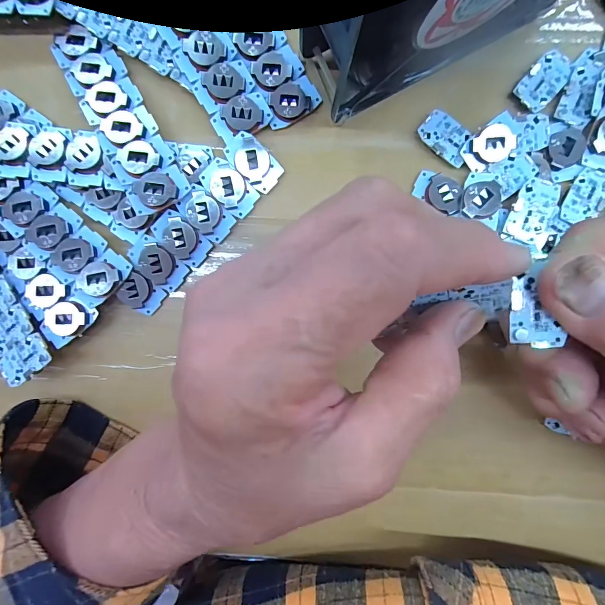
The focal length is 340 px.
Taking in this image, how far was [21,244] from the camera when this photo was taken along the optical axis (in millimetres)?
178

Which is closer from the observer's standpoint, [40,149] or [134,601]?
[134,601]

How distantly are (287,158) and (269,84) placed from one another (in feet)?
0.122

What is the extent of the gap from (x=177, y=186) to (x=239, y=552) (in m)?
0.204

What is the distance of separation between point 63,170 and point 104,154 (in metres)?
0.023

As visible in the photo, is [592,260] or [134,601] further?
[134,601]

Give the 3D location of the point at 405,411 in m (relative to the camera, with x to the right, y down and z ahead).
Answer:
(0.029, 0.030, 0.095)

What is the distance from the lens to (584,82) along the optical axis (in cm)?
17.0

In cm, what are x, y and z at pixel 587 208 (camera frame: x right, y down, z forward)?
(14.3, -4.7, 17.2)

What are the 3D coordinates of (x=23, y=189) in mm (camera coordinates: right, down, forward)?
(-144, -59, 178)

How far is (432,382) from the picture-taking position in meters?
0.096

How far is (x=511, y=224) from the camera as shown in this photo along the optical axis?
171 millimetres

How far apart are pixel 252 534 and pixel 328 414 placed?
4.0 cm

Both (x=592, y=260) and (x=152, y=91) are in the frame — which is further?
(x=152, y=91)

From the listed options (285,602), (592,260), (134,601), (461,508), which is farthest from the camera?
(461,508)

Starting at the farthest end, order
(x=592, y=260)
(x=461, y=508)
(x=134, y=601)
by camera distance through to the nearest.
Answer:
(x=461, y=508) → (x=134, y=601) → (x=592, y=260)

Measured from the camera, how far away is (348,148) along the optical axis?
0.597 feet

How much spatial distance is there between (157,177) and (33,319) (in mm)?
98

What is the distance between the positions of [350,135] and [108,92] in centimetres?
12.5

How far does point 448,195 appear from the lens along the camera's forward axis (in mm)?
176

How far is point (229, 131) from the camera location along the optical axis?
0.177 metres

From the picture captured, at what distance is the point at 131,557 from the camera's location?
4.85 inches

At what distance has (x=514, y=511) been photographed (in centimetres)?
18.5
